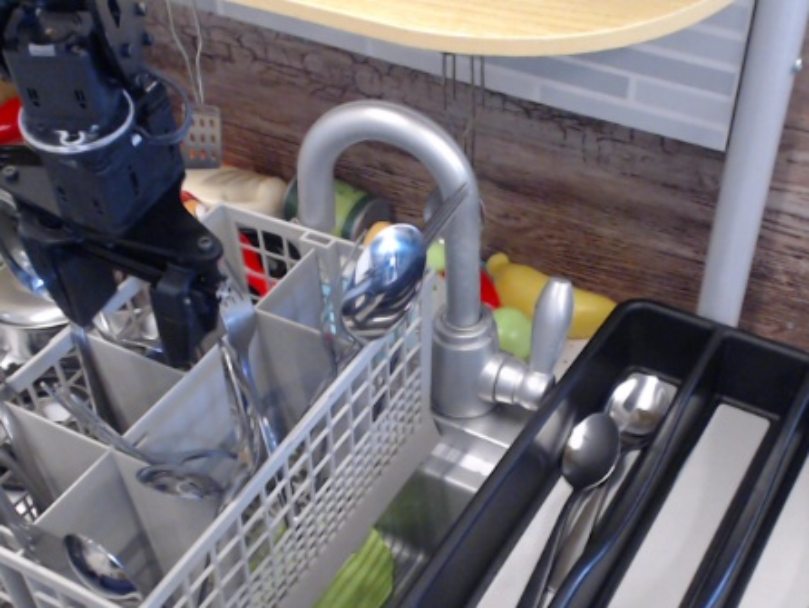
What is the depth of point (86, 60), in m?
0.365
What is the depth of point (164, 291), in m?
0.428
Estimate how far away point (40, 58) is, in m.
0.364
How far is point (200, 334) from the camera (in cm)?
47.2
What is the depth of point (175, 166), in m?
0.437
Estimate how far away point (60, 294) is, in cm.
46.7
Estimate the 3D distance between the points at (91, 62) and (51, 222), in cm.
10.1
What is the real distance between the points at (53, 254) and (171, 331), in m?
0.059
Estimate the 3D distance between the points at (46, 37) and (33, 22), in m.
0.010
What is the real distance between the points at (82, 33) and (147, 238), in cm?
8.0
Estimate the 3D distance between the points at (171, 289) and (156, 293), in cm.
0.8
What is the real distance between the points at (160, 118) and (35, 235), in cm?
7.4
